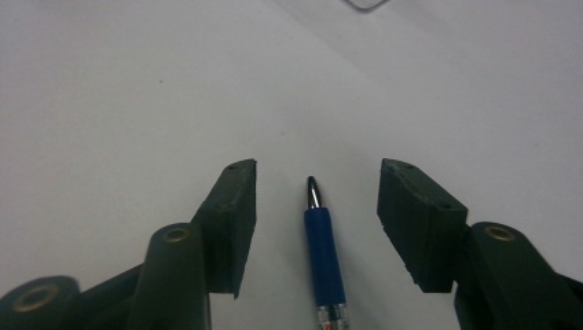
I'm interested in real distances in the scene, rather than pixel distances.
range the spot at (233, 263) to the spot at (498, 57): 19.0cm
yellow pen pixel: Not visible
blue pen (x, y): (323, 256)
